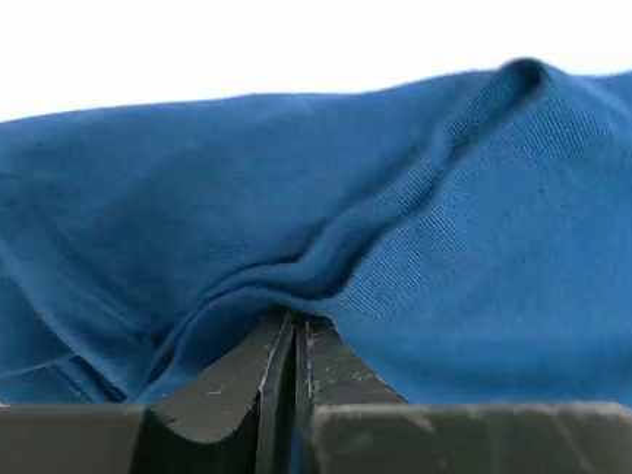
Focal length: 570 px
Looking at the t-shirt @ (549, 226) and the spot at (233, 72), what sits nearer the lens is the spot at (233, 72).
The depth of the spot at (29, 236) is 12.5 cm.
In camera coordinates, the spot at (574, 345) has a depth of 16.8 cm.
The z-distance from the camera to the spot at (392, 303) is 14.3 cm.
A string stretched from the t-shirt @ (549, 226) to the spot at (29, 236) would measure 13.0 cm.
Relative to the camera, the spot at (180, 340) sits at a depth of 13.3 cm.
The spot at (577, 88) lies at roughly 14.1 cm from the camera.
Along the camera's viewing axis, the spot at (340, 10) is 13.2 cm out.
